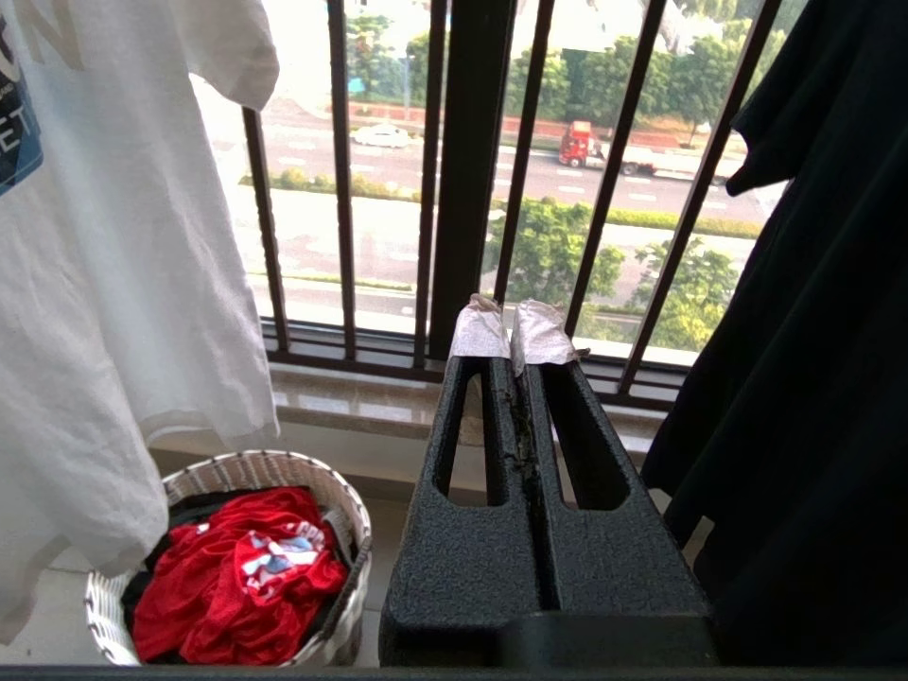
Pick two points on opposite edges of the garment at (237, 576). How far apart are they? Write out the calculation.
True span ≈ 25.8 cm
Edge pixels: (153, 576), (346, 576)
Span in the image = 346 - 153 = 193 px
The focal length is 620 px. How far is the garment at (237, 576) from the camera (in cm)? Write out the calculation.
Depth = focal length * true span / span in the image = 620 * 25.8 / 193 = 82.9 cm
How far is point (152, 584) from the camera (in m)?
0.76
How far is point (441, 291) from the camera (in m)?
1.07
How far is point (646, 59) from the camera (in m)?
0.72
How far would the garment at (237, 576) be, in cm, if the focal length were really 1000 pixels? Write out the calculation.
Depth = focal length * true span / span in the image = 1000 * 25.8 / 193 = 133.7 cm
